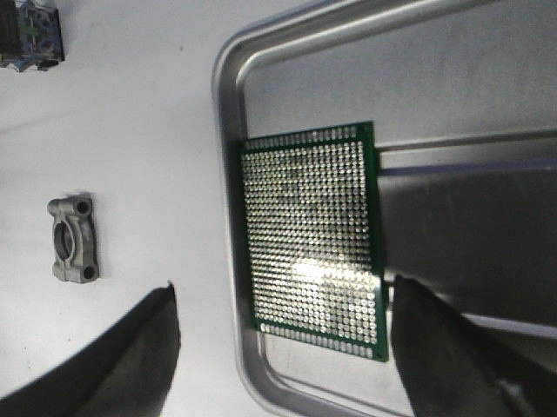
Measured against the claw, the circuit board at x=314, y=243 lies right.
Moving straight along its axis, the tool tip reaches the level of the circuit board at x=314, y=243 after 4.1 cm.
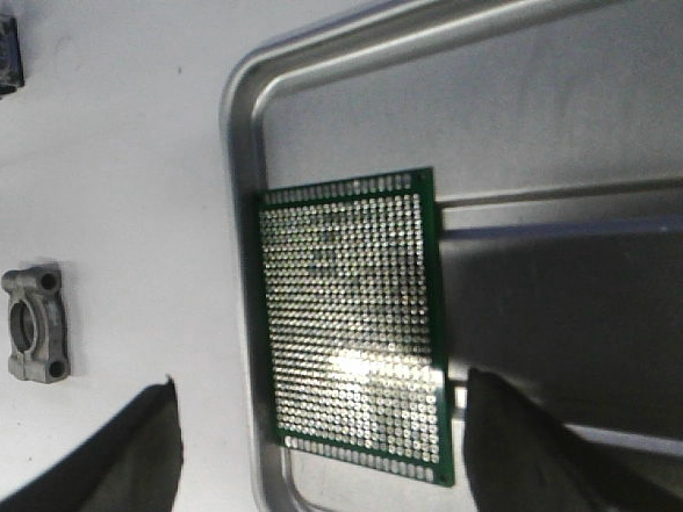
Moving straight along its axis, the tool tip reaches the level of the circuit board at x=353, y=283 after 4.5 cm.
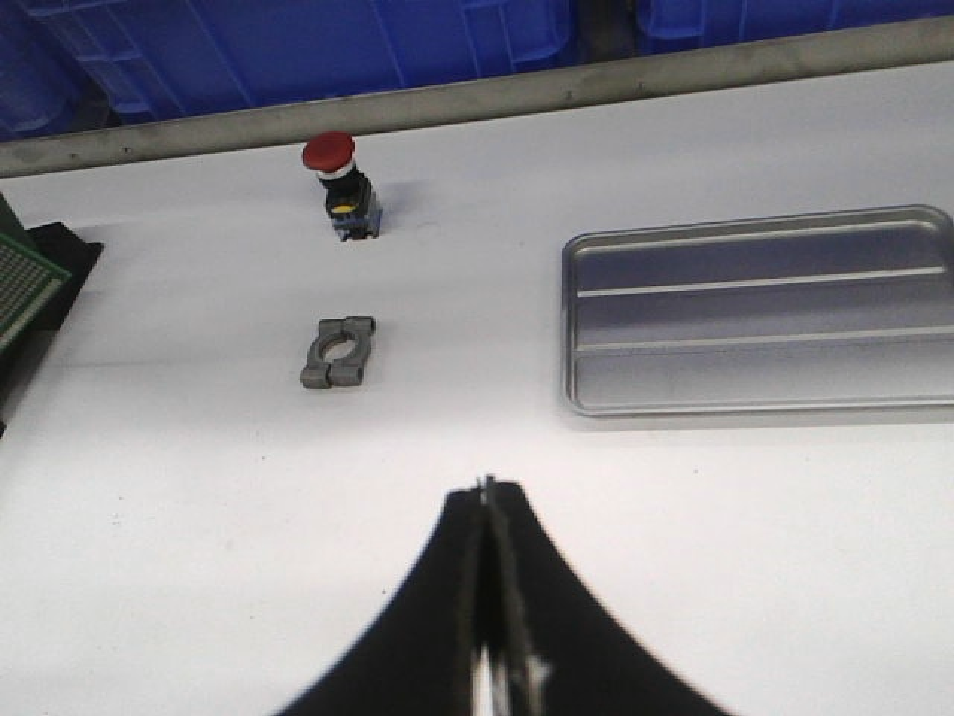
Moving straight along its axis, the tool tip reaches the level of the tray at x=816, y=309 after 31.4 cm.
